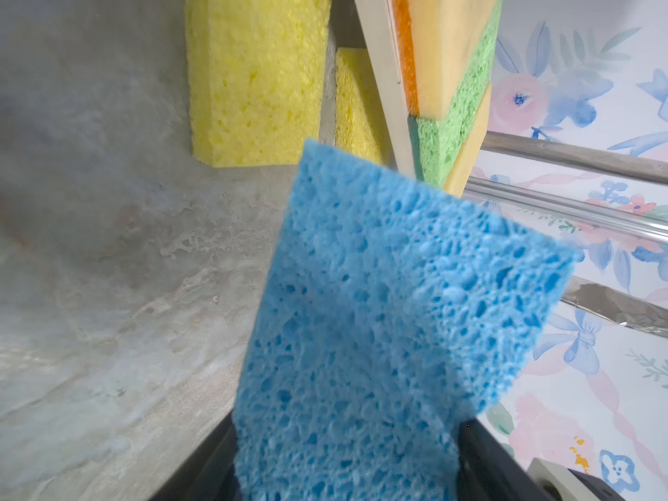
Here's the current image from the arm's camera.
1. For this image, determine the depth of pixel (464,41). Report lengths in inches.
Approximately 5.7 in.
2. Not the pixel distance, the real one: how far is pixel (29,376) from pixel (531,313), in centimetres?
Roughly 17.6 cm.
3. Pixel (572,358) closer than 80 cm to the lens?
yep
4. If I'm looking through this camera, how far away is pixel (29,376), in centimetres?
About 11.4 cm from the camera.
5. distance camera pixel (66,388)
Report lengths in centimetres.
Maybe 12.6 cm.
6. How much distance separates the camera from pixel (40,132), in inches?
Roughly 3.8 in.
